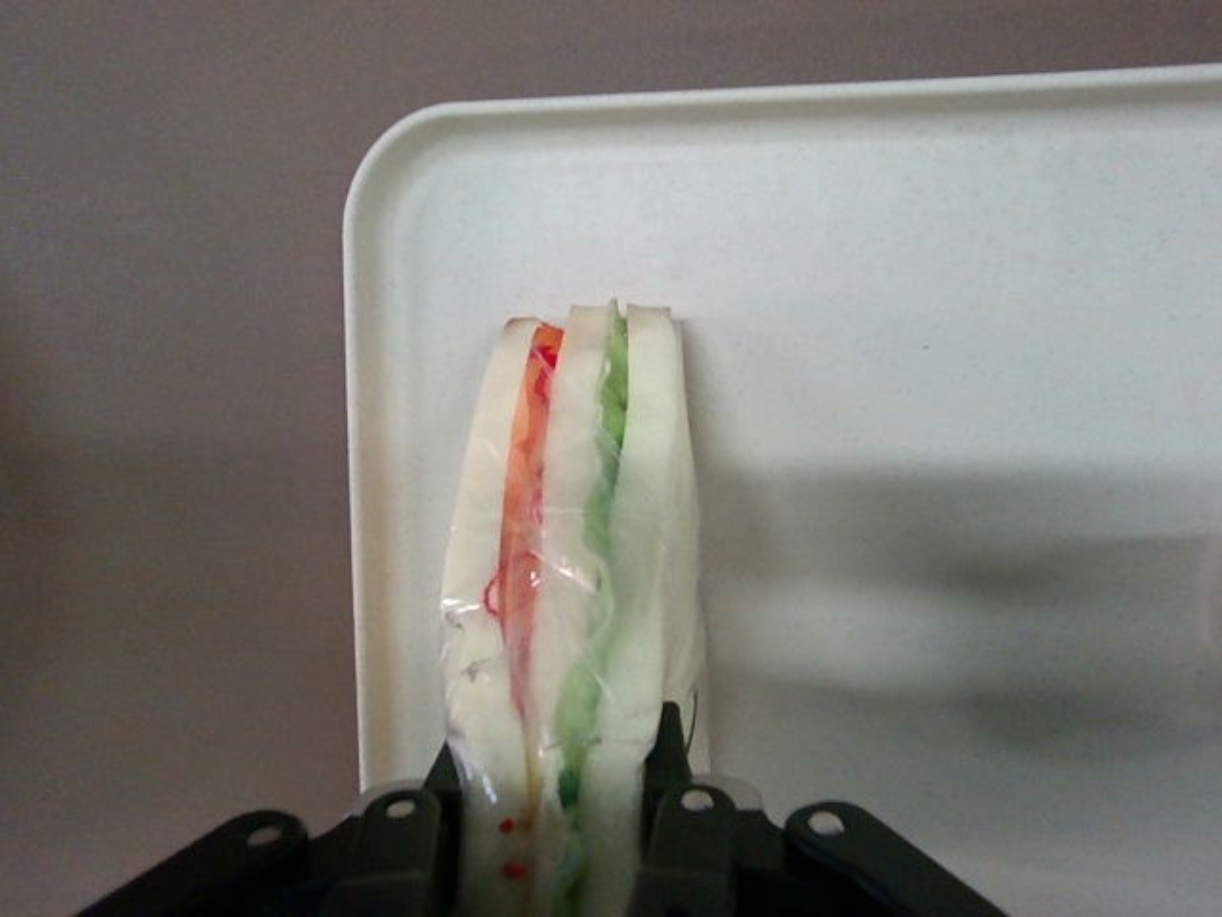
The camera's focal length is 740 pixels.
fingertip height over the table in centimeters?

5.5 centimeters

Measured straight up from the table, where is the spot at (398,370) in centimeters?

0.0 centimeters

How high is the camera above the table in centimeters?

20.2 centimeters

